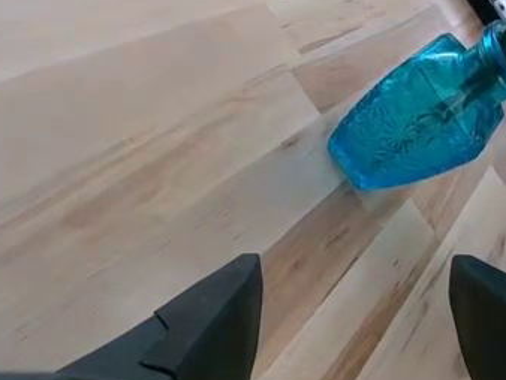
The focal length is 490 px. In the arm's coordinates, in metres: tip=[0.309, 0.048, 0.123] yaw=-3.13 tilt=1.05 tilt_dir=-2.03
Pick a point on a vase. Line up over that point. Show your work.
Vase: at (415, 130)
Going straight down, the gripper lands at: (139, 372)
Gap right in the image ~ 0.110 m
Gap up in the image ~ 0.137 m
Image right, in the arm's axes = (cos(yaw), sin(yaw)) = (cos(-3.13), sin(-3.13)) = (-1.000, -0.012)
Image up, in the arm's axes = (-sin(yaw), cos(yaw)) = (0.012, -1.000)
Move = gap right * image right + gap up * image up = 0.110 * (-1.000, -0.012) + 0.137 * (0.012, -1.000) = (-0.108, -0.138) m
Target = tip + move = (0.309, 0.048) + (-0.108, -0.138) = (0.201, -0.090) m
Length of the move = sqrt((-0.108)**2 + (-0.138)**2) = 0.175 m
Lined up before moving (within 0.02 m)? 0.175 >= 0.02, so no
